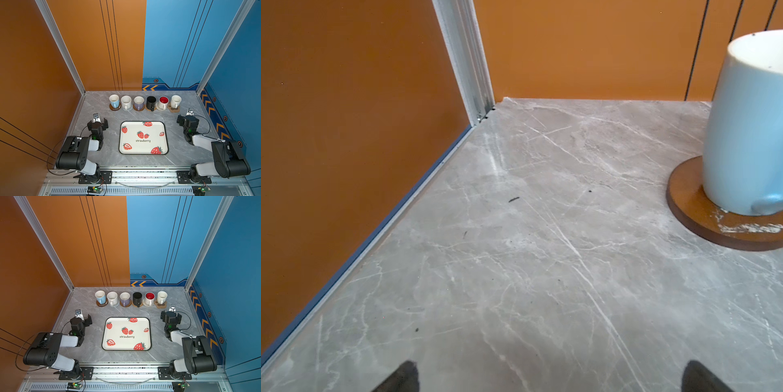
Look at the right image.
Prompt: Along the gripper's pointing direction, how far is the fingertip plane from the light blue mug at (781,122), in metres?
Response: 0.102 m

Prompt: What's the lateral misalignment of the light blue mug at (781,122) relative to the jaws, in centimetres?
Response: right by 13.6 cm

